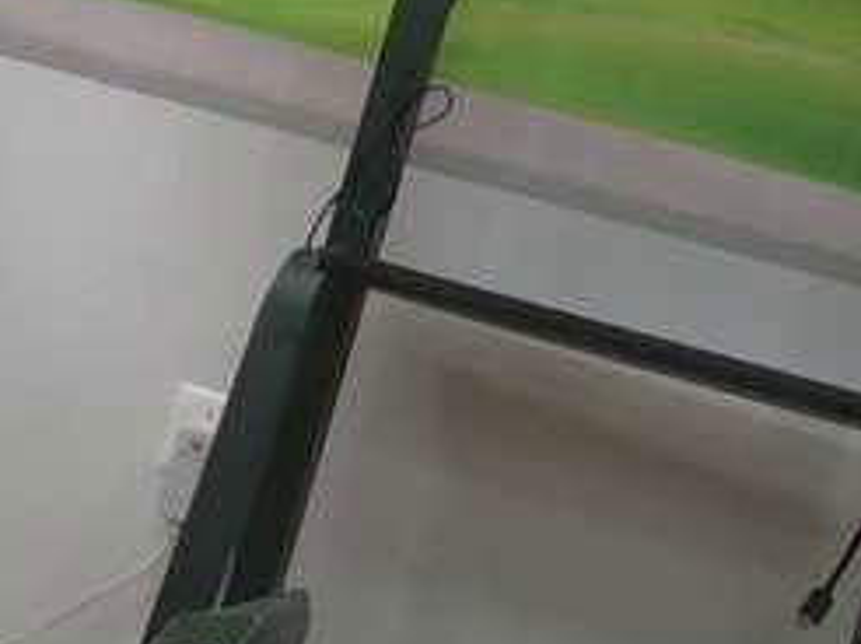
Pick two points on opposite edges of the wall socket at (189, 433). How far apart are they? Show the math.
Physical size ≈ 12.3 cm
Opposite edges: (163, 512), (205, 386)
Size in pixels = sqrt((205 - 163)^2 + (512 - 386)^2) = 133 px
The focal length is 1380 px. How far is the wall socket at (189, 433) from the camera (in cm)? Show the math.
Distance from the camera = focal length * physical size / size in pixels = 1380 * 12.3 / 133 = 127.6 cm
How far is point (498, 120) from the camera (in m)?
1.301
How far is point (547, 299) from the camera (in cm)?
128.8
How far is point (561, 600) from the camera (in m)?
1.278
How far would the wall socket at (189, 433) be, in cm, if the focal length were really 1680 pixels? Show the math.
Distance from the camera = focal length * physical size / size in pixels = 1680 * 12.3 / 133 = 155.4 cm
